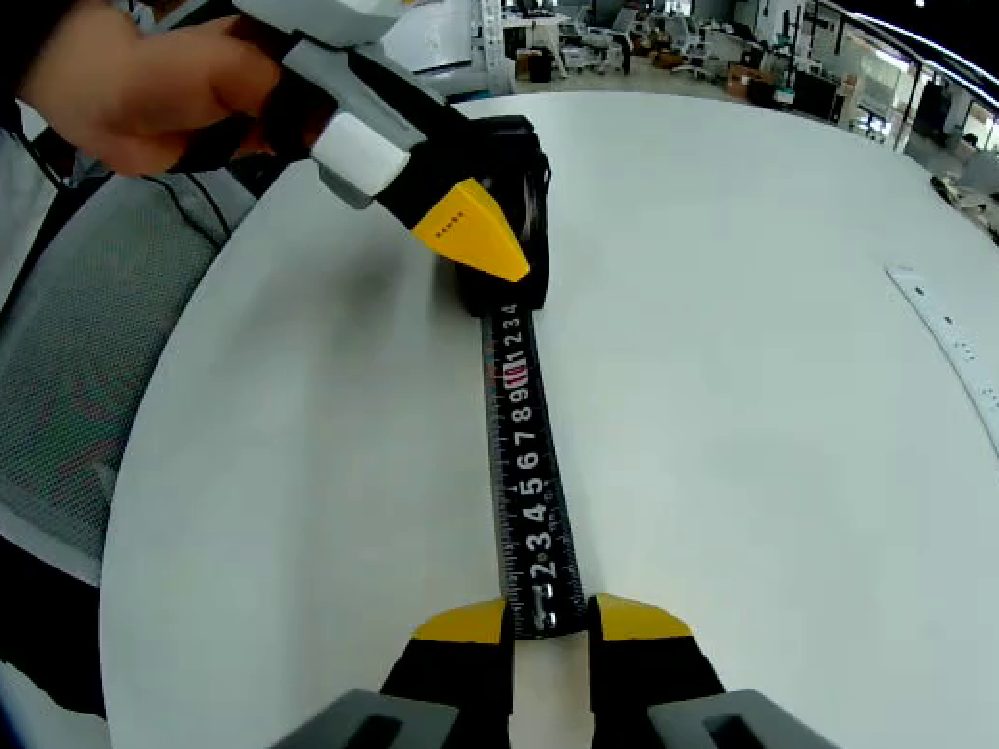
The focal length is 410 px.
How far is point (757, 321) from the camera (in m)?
0.19
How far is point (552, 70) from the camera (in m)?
3.06
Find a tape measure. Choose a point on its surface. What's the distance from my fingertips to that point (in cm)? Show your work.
Where the fingertips would meet: at (567, 592), depth ~ 12.5 cm
Tape measure: at (540, 575), depth ~ 11.3 cm
Ahead = object depth - fingertip depth = 11.3 - 12.5 = -1.2 cm
Right of the fingertips ~ -0.8 cm
Down from the fingertips ~ -1.2 cm
Distance = sqrt(ahead**2 + right**2 + down**2) = sqrt((-1.2)**2 + (-0.8)**2 + (-1.2)**2) = 1.9 cm
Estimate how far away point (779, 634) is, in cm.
11.4
